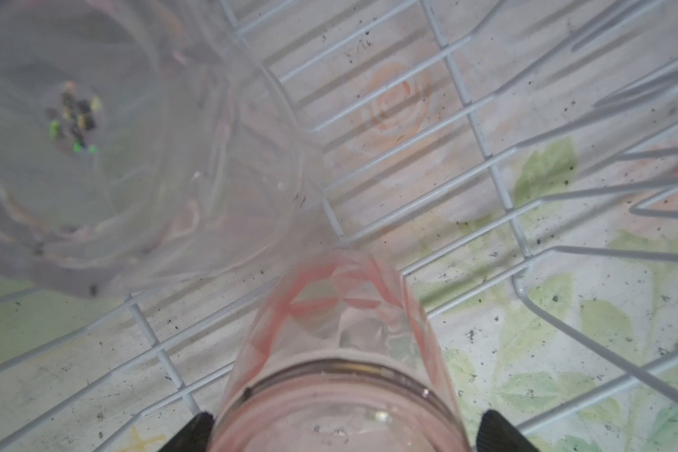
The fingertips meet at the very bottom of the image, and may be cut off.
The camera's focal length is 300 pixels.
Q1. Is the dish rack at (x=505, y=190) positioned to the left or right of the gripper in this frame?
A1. right

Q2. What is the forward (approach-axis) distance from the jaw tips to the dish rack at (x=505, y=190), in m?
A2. 0.104 metres

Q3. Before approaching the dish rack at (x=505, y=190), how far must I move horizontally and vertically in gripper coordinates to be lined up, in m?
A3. right 0.089 metres, then up 0.044 metres

